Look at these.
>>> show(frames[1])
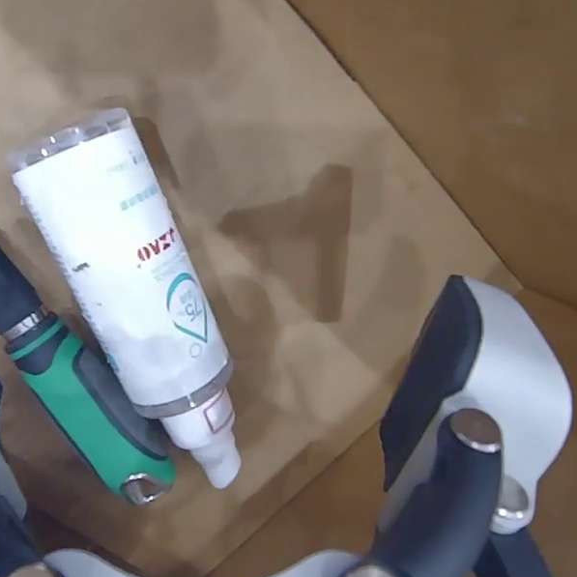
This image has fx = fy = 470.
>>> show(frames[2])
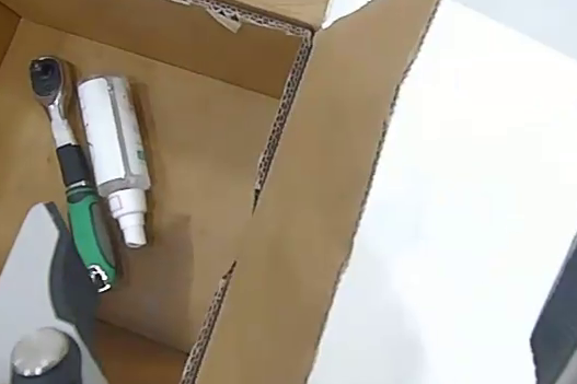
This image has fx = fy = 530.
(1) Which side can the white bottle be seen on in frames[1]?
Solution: left
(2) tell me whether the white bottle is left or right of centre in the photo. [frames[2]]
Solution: left
